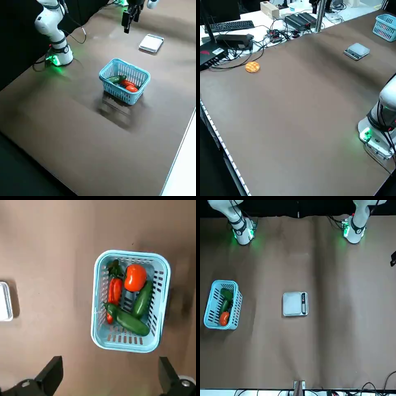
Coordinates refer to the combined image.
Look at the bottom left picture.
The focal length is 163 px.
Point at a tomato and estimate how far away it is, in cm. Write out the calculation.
Position in the image: (135, 277)
Edges: (132, 292), (138, 264)
Apparent size = sqrt((138 - 132)^2 + (292 - 264)^2) = 29 px
True size ≈ 8.8 cm
Distance from the camera = focal length * true size / apparent size = 163 * 8.8 / 29 = 49.5 cm
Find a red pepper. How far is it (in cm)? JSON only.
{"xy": [114, 292], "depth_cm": 54.7}
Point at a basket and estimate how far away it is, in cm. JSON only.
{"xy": [98, 330], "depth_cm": 49.6}
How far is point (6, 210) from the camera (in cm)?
54.6
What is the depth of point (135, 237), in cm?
54.6
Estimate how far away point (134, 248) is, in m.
0.553
